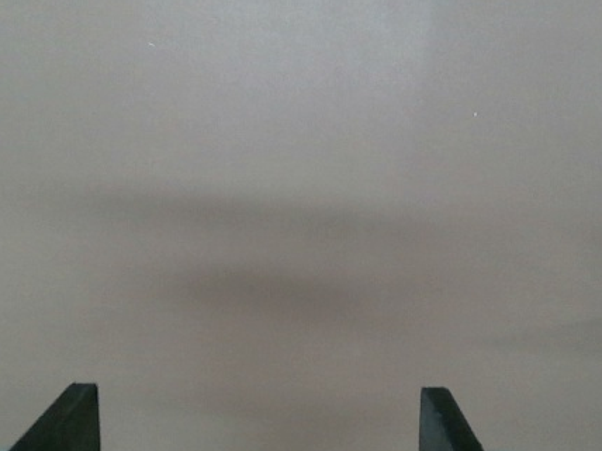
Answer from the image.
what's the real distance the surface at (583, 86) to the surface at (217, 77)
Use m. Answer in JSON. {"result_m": 0.367}
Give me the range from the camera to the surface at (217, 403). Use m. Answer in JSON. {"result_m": 0.609}
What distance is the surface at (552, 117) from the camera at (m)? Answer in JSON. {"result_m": 0.548}
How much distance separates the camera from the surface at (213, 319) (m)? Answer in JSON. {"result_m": 0.587}
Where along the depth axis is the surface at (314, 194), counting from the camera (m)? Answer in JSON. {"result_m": 0.559}
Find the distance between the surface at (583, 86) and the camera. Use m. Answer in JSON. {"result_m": 0.542}
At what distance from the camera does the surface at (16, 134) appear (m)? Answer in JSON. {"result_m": 0.536}
